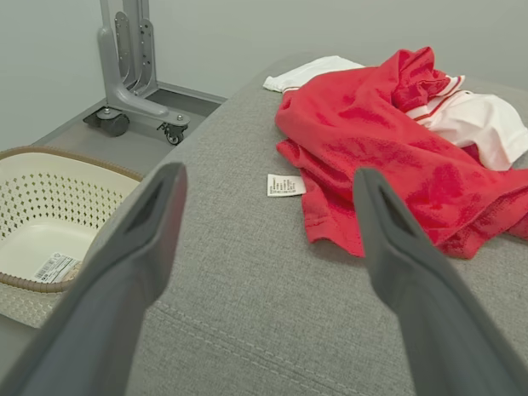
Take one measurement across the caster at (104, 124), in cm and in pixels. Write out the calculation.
Physical span ≈ 10.0 cm
Edge pixels: (87, 124), (128, 125)
Span in the image = √((128 - 87)² + (125 - 124)²) = 41 px
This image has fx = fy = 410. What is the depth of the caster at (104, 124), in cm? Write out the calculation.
Distance from the camera = focal length × physical span / span in the image = 410 × 10.0 / 41 = 100.0 cm
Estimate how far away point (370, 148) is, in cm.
29.5
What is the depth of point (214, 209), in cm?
31.6
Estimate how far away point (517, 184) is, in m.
0.293
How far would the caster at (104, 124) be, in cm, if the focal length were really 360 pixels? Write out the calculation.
Distance from the camera = focal length × physical span / span in the image = 360 × 10.0 / 41 = 87.8 cm
